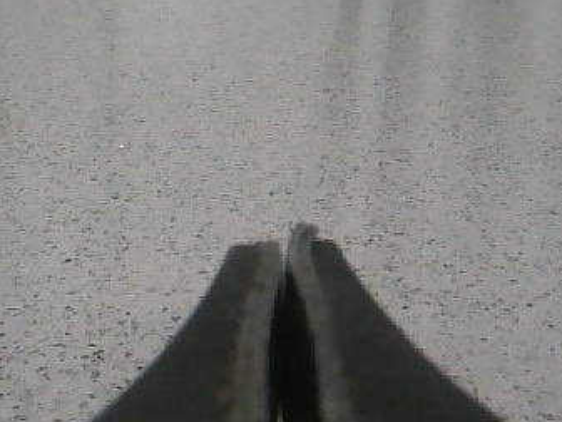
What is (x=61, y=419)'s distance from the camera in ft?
0.763

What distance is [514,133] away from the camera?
1.324 ft

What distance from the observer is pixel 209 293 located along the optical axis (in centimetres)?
10.5

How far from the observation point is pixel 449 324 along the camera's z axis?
0.270 metres

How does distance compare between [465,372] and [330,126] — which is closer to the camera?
[465,372]

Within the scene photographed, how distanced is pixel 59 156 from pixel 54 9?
0.273m

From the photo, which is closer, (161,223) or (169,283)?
(169,283)

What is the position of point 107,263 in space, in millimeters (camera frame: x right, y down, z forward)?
(-62, 19, 300)

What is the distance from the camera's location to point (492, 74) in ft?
1.578

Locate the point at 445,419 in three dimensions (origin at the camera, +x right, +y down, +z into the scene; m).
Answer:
(0.015, 0.018, 0.076)

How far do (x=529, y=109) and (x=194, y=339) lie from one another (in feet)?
1.219

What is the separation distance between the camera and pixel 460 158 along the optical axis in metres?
0.379

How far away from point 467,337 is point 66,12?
443mm

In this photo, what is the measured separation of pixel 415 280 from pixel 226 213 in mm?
83

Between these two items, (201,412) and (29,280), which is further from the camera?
(29,280)

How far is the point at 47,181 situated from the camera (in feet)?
1.172

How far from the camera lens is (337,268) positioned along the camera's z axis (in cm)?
11.2

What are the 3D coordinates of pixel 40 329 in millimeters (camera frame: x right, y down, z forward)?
(-76, 37, 267)

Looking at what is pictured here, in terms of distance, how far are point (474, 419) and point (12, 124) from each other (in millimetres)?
375

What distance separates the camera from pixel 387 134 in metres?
0.402

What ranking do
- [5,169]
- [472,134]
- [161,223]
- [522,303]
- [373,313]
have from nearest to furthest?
[373,313]
[522,303]
[161,223]
[5,169]
[472,134]

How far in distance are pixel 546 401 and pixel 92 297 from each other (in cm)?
14.6

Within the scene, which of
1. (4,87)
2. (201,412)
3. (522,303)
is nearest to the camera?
(201,412)
